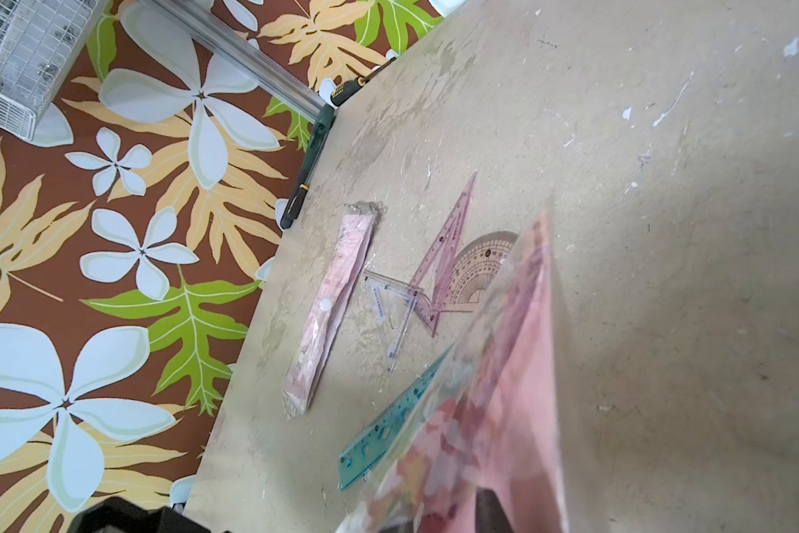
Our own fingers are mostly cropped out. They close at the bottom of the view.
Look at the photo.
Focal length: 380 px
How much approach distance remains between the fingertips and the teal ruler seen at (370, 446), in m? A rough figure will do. Around 0.16 m to go.
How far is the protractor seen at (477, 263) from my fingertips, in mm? Around 197 mm to the protractor seen at (477, 263).
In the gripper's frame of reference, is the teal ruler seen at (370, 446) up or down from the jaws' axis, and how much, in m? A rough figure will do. It's 0.14 m down in the gripper's frame.
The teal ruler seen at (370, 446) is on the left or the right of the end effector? Confirmed: left.
